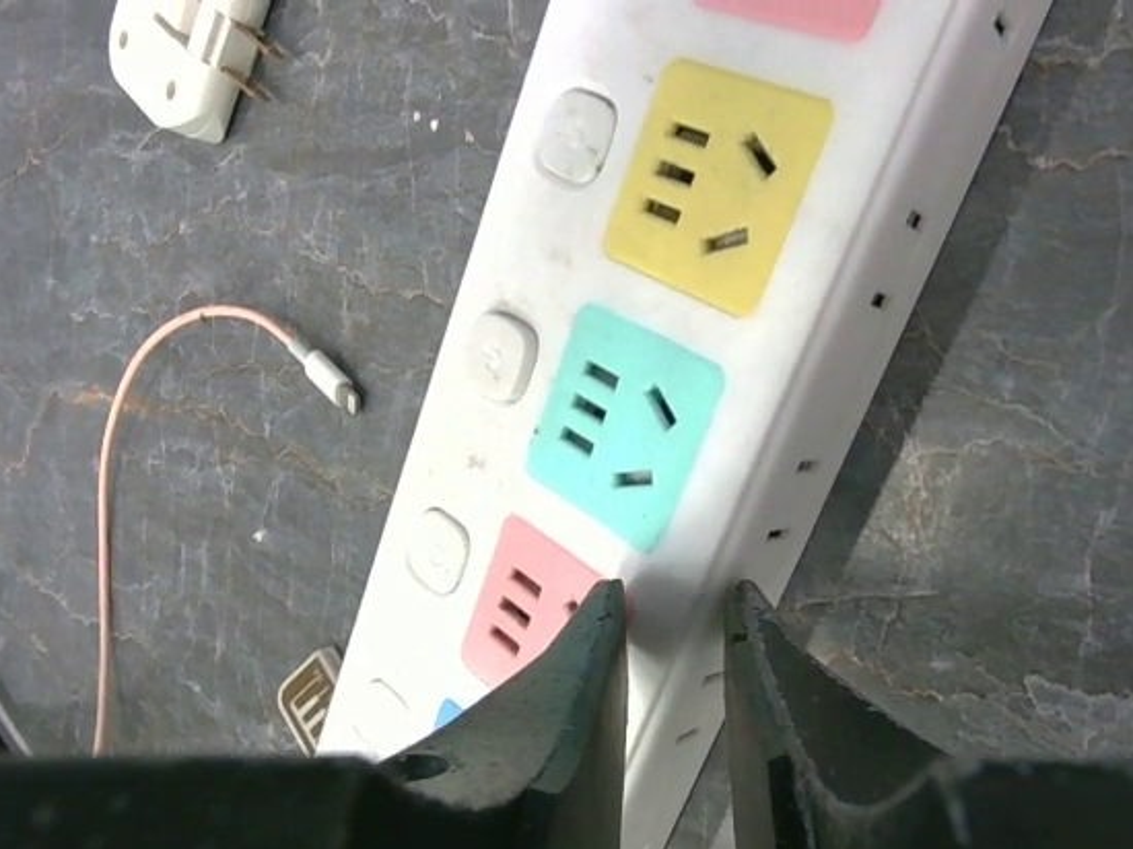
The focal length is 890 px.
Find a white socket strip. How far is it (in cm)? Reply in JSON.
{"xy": [748, 134], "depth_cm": 13.7}
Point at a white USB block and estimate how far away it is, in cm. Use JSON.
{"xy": [186, 42], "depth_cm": 25.4}
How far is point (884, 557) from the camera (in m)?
0.16
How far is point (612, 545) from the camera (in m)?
0.15
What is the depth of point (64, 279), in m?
0.34
